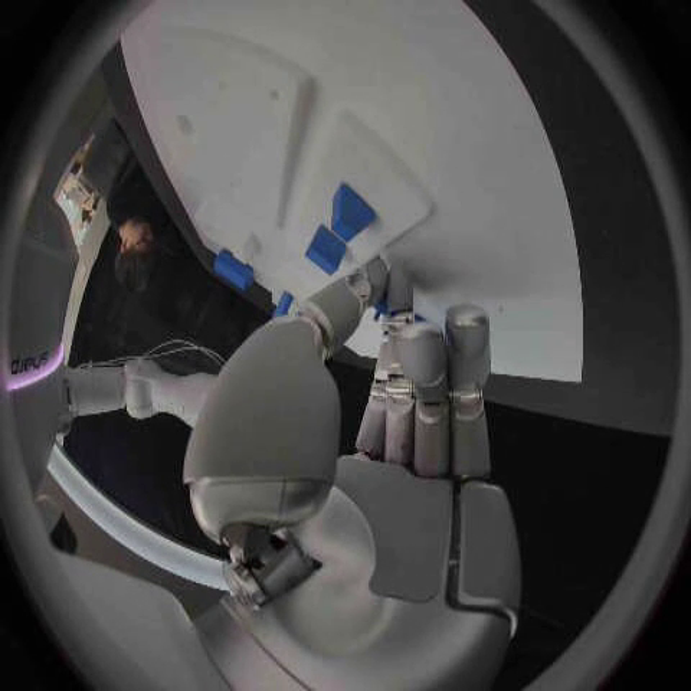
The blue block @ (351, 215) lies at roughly 7.9 centimeters from the camera.
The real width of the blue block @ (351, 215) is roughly 1.8 centimeters.
